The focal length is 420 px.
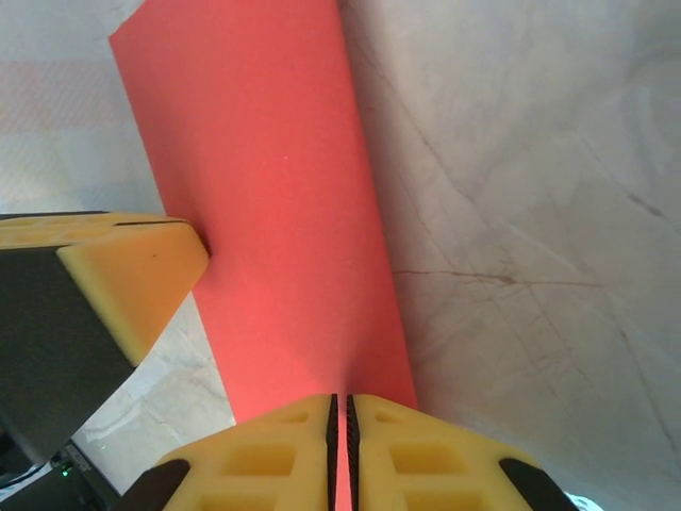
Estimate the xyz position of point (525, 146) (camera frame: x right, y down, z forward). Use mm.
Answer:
(29, -17, 64)

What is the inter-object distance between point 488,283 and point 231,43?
76 millimetres

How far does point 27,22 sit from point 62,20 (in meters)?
0.032

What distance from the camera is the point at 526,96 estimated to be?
62mm

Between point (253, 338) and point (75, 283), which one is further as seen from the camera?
point (253, 338)

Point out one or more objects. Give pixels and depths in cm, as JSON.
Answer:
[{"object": "red paper", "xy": [277, 213], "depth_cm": 10.2}]

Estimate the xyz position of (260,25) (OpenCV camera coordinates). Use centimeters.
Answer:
(-1.6, -4.9, 8.7)

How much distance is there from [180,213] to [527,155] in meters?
0.105

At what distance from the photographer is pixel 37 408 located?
9.7 cm

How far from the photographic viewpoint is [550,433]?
0.078 meters

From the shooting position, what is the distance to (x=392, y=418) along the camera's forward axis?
7.7 cm

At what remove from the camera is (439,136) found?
2.85 inches

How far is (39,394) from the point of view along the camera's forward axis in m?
0.097

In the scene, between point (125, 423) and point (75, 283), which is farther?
point (125, 423)

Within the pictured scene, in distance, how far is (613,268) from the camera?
0.062 m

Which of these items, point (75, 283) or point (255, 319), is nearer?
point (75, 283)

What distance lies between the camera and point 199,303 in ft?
0.475
